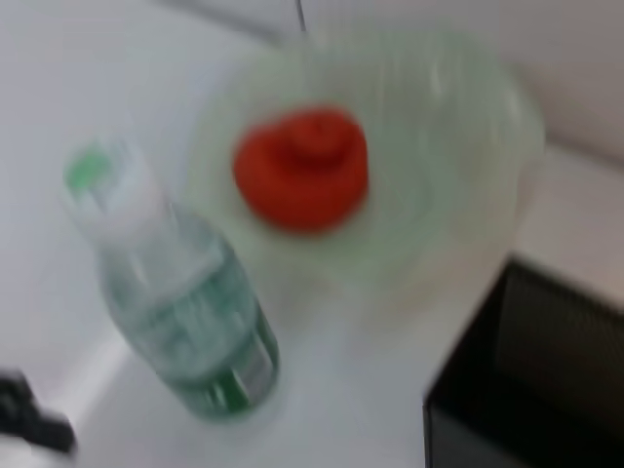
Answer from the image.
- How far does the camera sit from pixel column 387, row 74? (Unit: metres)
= 0.427
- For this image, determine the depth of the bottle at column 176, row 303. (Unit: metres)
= 0.238
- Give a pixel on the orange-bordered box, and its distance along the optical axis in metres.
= Not in frame.
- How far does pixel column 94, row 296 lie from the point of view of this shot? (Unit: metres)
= 0.410
